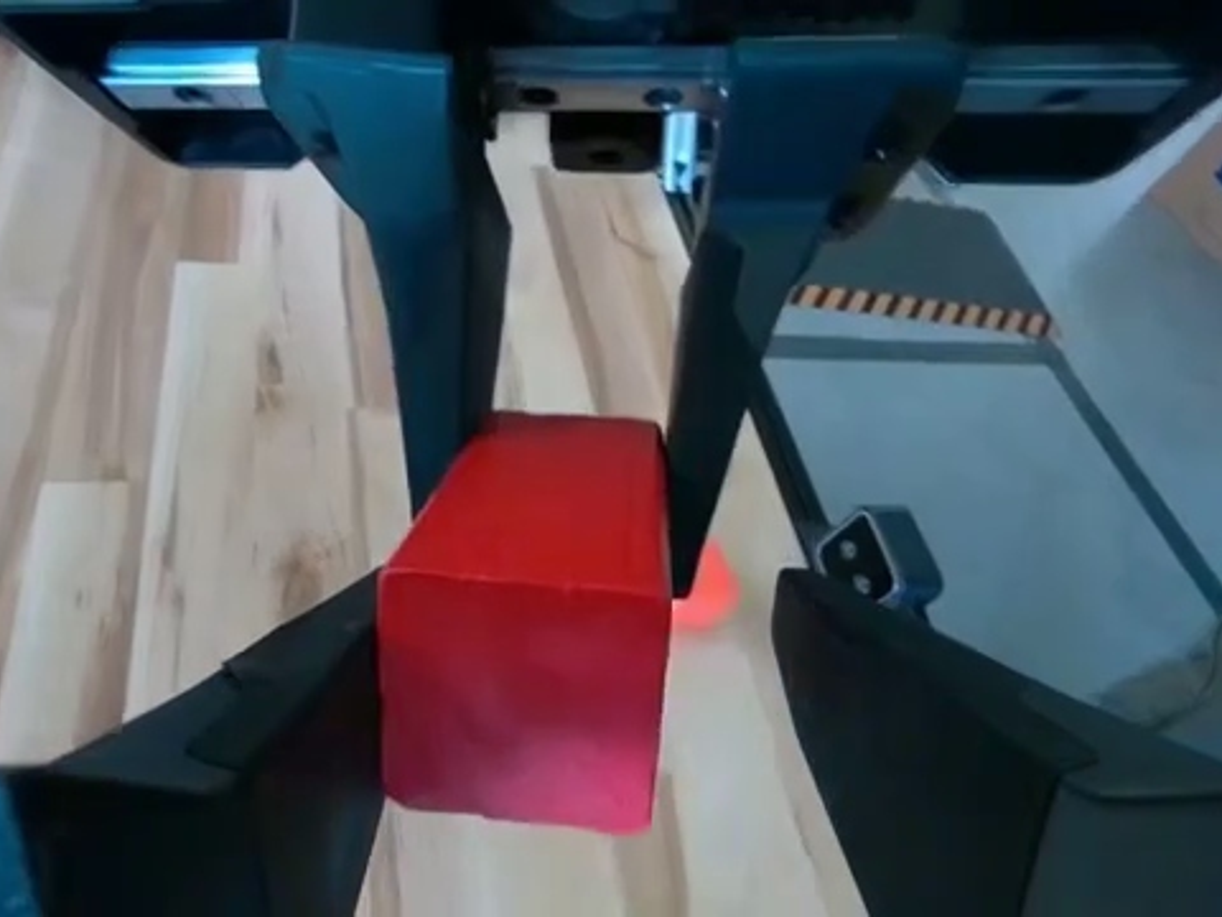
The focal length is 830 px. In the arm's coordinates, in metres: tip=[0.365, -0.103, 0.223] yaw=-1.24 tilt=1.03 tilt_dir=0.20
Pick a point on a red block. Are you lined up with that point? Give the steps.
Red block: at (525, 574)
Spot straight below the gripper: (611, 610)
Error right in the picture ≈ -0.016 m
Error up in the picture ≈ -0.008 m (measured in the arm's xy plane; from this camera angle, the point appears above the landing spot)
Picture right, in the arm's axes = (cos(yaw), sin(yaw)) = (cos(-1.24), sin(-1.24)) = (0.325, -0.946)
Picture up, in the arm's axes = (-sin(yaw), cos(yaw)) = (0.946, 0.325)
Move = error right · picture right + error up · picture up = -0.016 · (0.325, -0.946) + (-0.008) · (0.946, 0.325) = (-0.013, 0.013) m
Goal = tip + move = (0.365, -0.103) + (-0.013, 0.013) = (0.352, -0.090) m
Distance to move = √((-0.013)² + 0.013²) = 0.018 m
Lined up (within 0.02 m)? 0.018 < 0.02, so yes
